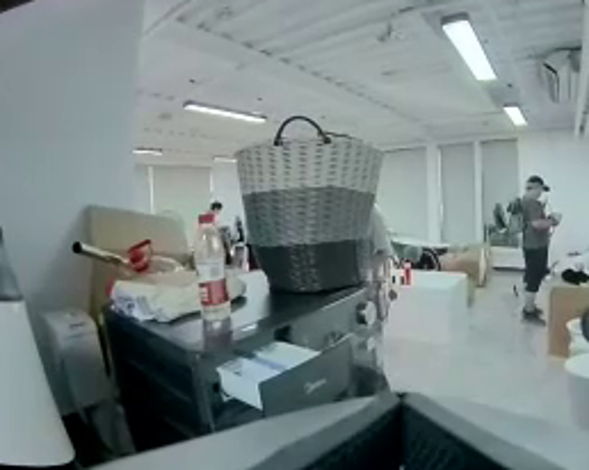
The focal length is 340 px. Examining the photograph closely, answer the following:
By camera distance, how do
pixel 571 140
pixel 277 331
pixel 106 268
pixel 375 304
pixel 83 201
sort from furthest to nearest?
1. pixel 571 140
2. pixel 83 201
3. pixel 106 268
4. pixel 375 304
5. pixel 277 331

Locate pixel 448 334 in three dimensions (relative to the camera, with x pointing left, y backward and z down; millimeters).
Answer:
(-1361, -2849, 930)

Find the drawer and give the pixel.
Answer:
[268, 375]

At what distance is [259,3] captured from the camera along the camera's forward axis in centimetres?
241.0

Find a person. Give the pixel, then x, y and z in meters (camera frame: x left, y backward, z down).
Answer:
(535, 242), at (-2.576, -3.118, 0.107)

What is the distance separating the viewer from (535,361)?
7.127ft

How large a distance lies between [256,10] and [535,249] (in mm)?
3596

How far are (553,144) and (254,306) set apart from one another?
15.516 feet

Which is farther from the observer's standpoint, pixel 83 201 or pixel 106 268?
pixel 83 201

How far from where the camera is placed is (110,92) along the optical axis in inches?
70.99

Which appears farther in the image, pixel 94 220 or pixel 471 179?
pixel 471 179

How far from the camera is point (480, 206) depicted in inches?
170.91

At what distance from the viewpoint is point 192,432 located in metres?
0.648

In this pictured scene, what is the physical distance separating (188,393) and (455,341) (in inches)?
113.34

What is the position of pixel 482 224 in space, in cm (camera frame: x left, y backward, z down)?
(-262.4, -434.0, -13.6)

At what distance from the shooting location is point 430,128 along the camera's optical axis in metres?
4.435

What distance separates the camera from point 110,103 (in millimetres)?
1817

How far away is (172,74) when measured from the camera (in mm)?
3767

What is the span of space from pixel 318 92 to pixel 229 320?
362.6 cm
